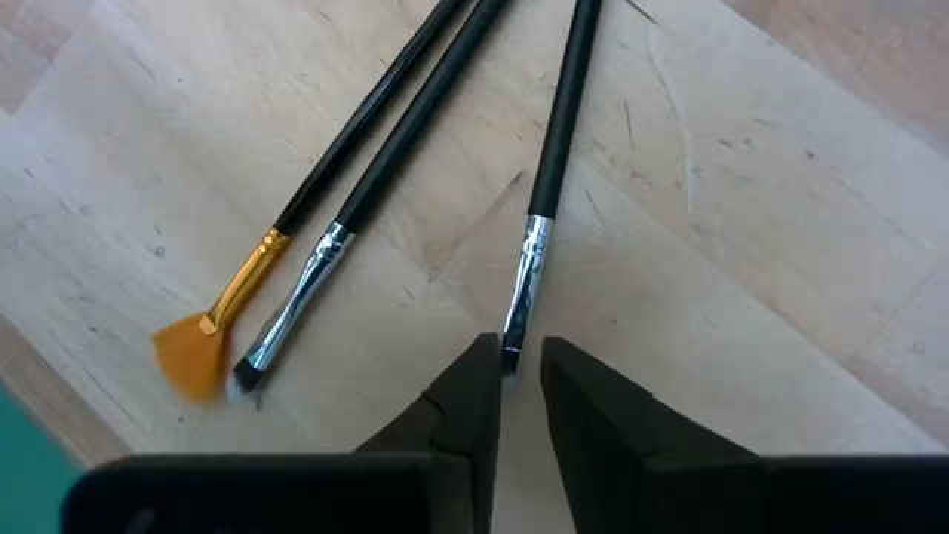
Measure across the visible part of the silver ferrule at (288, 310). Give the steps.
True span ≈ 4.1 cm
Opposite edges: (254, 365), (343, 227)
Apparent span = √((343 − 254)² + (365 − 227)²) = 164 px
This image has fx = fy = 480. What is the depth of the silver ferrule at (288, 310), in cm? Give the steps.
Depth = focal length × true span ÷ apparent span = 480 × 4.1 ÷ 164 = 12.0 cm
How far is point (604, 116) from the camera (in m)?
0.113
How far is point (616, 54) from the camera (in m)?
0.113
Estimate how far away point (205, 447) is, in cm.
12.5
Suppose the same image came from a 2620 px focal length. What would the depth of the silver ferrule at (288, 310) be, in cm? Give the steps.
Depth = focal length × true span ÷ apparent span = 2620 × 4.1 ÷ 164 = 65.5 cm
